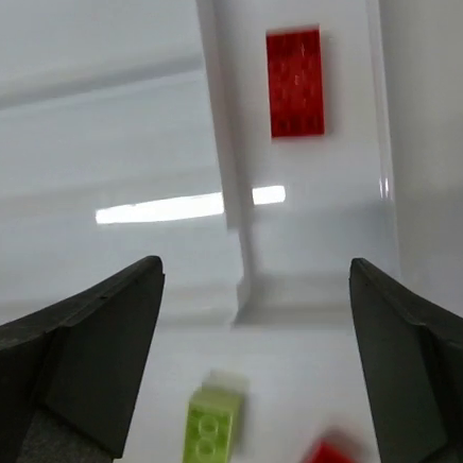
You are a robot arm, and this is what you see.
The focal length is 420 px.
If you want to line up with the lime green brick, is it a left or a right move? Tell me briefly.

The lime green brick? left.

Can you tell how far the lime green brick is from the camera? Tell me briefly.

Estimated at 27.3 centimetres.

